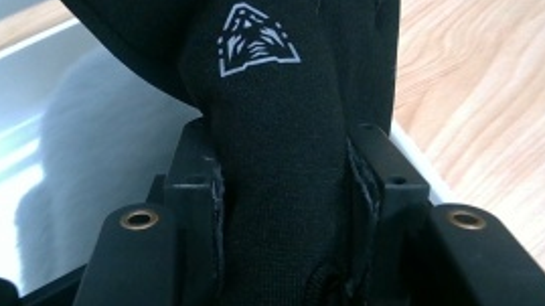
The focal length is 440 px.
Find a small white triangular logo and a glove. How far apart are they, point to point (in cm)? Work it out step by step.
Small white triangular logo: pixel (254, 43), depth ~ 9.6 cm
Glove: pixel (242, 7), depth ~ 9.9 cm
Difference in the image plane ~ 0.9 cm
Depth difference = 9.9 - 9.6 = 0.3 cm
Total distance = sqrt(difference in the image plane**2 + depth difference**2) = sqrt(0.9**2 + 0.3**2) = 0.9 cm
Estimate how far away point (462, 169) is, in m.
0.28
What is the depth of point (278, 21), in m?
0.10
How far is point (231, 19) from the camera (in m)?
0.10
